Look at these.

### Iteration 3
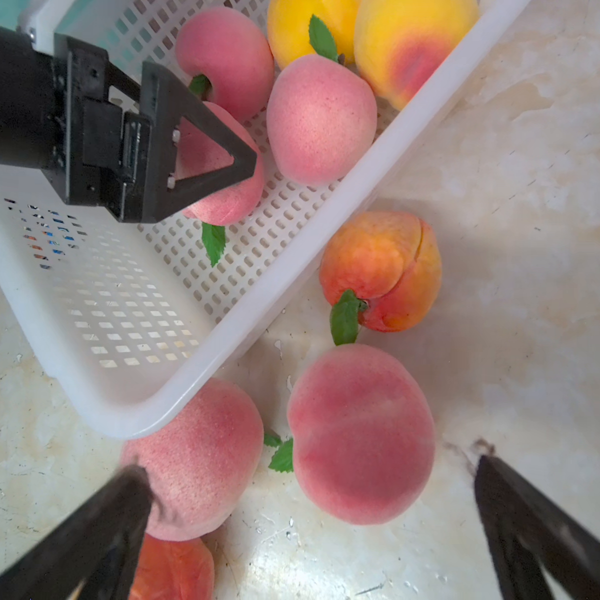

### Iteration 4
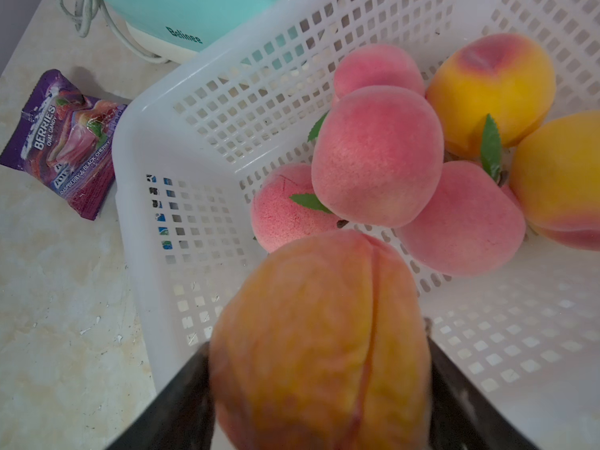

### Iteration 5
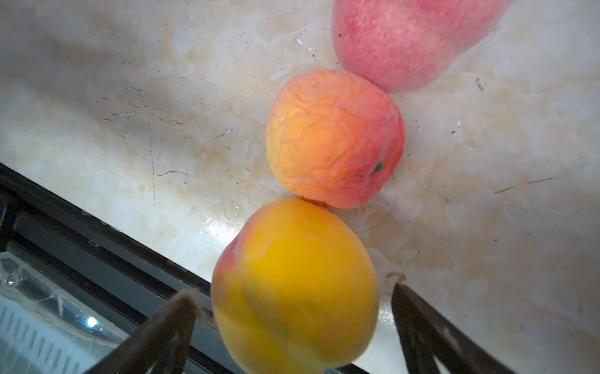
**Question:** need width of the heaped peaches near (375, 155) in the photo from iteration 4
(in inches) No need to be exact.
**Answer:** 3 in.

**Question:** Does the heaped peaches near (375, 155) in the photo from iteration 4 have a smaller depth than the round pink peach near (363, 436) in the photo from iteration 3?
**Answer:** Yes.

